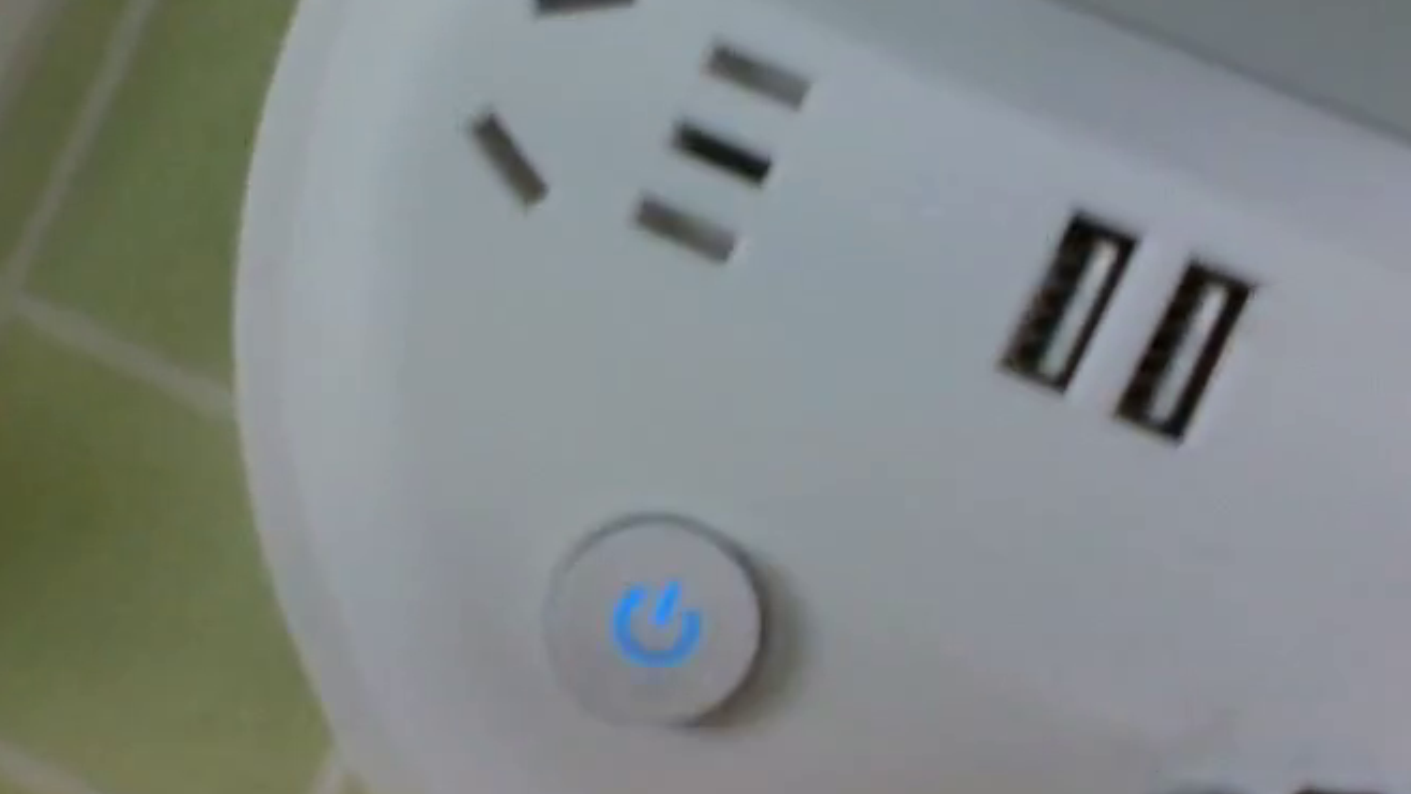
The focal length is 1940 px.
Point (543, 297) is 30 millimetres above the work surface.
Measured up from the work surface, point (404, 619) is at 29 millimetres.
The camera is 170 millimetres above the work surface.
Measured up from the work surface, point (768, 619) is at 30 millimetres.
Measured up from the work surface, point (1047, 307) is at 30 millimetres.
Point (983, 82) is 30 millimetres above the work surface.
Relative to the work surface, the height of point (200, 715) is 0 millimetres.
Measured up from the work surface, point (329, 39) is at 27 millimetres.
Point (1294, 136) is 30 millimetres above the work surface.
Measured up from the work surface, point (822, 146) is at 30 millimetres.
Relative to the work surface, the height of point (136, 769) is 0 millimetres.
